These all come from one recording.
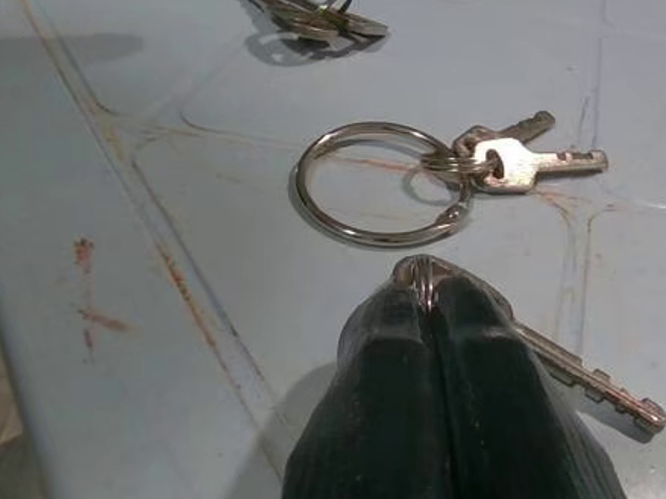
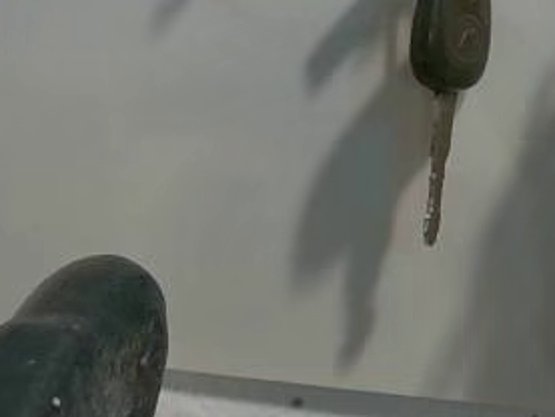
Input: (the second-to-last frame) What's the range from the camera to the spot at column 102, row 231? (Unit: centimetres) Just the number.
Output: 13.1
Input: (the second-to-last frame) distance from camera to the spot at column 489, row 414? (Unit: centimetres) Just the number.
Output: 6.5
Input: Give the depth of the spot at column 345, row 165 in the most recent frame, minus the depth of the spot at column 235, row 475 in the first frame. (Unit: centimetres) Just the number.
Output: 15.7
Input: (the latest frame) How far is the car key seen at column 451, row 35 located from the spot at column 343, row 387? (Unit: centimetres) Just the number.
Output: 12.3
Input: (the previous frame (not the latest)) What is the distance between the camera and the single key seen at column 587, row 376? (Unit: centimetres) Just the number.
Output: 10.8
